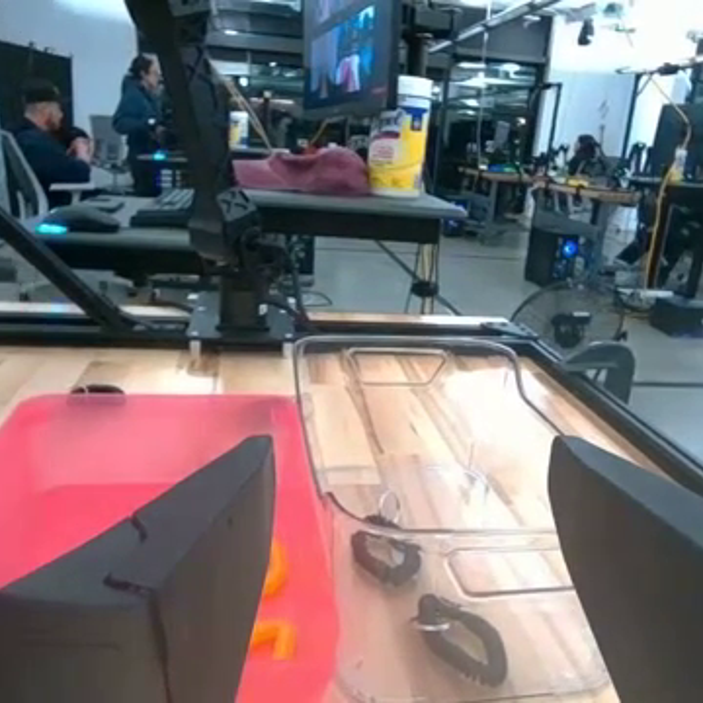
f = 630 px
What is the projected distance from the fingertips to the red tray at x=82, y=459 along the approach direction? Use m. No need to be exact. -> 0.29 m
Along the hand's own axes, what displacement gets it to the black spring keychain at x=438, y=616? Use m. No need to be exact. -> Right: 0.04 m; down: 0.21 m; forward: 0.19 m
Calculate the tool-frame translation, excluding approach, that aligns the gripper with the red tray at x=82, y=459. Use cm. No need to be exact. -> Left: 20 cm; down: 17 cm
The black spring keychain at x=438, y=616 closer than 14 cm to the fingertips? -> No
